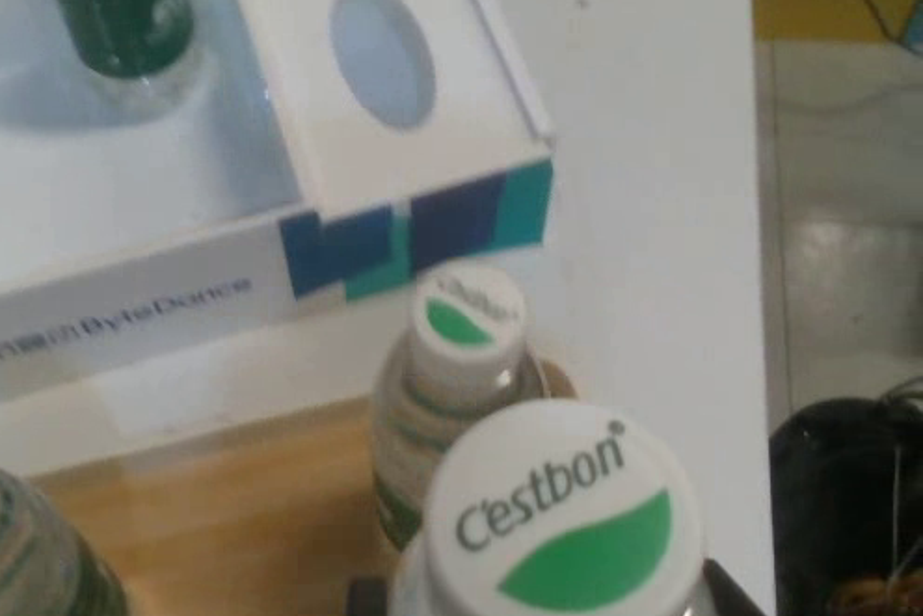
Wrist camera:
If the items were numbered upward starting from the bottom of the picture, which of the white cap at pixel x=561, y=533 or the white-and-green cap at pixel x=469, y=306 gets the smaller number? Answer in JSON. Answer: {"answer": "the white cap"}
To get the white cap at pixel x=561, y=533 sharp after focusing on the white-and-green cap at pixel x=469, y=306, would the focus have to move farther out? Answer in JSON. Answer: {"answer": "no"}
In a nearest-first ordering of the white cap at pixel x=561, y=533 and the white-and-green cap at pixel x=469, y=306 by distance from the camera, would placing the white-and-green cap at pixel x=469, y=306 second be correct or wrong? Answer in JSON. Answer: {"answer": "correct"}
